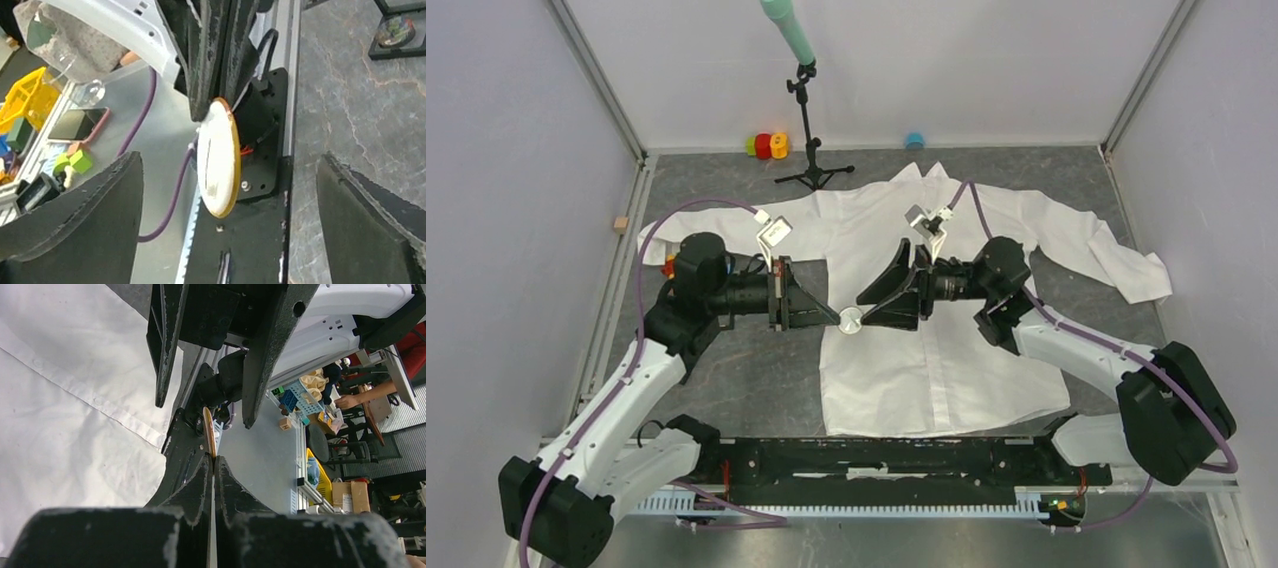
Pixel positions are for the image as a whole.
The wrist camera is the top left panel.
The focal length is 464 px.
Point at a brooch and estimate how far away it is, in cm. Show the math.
Location: (219, 159)
Endpoints: (219, 98), (219, 217)
Size in the image = 217 - 98 = 119 px
Actual size: about 4.3 cm
Distance from the camera = focal length * actual size / size in the image = 464 * 4.3 / 119 = 16.8 cm
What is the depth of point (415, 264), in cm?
6.8
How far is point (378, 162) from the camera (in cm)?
45.1
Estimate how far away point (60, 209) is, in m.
0.095
